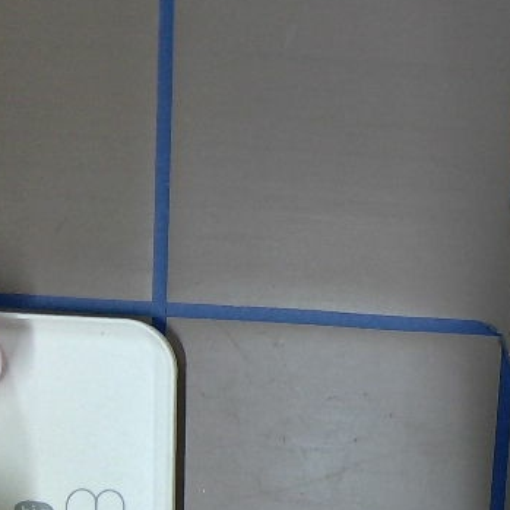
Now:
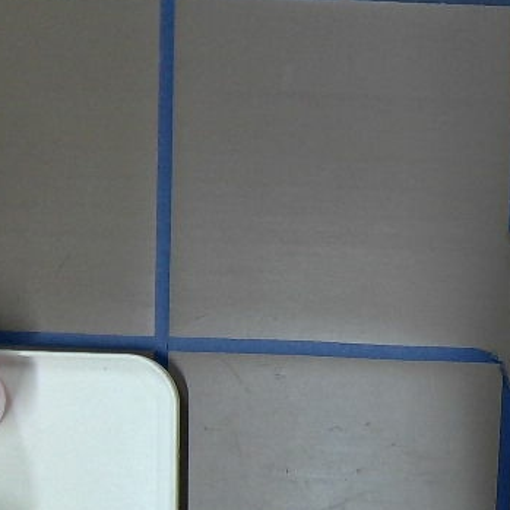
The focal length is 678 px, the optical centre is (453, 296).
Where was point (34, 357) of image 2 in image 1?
[31, 320]
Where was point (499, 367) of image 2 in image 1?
[498, 340]
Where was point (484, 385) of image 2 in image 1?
[483, 357]
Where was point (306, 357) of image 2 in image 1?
[304, 326]
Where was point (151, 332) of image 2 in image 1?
[149, 297]
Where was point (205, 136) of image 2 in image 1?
[205, 99]
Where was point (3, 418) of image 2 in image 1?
[0, 381]
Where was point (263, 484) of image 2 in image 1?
[260, 452]
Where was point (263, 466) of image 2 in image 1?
[261, 434]
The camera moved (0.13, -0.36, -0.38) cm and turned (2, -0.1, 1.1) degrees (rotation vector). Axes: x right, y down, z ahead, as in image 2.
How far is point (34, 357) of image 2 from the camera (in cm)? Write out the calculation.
Match in image 1: (31, 320)
Lens distortion: small
With the camera's turn undone = (31, 320) rotated by (-2, 0.1, -1.1) degrees = (33, 352)
Shift in y = 352 − 357 = -5 px, too small to triangulate
Depth ≈ 46.5 cm
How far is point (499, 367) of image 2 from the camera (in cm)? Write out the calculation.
Match in image 1: (498, 340)
Lens distortion: small
With the camera's turn undone = (498, 340) rotated by (-2, 0.1, -1.1) degrees = (500, 363)
Shift in y = 363 − 367 = -4 px, too small to triangulate
Depth ≈ 46.5 cm
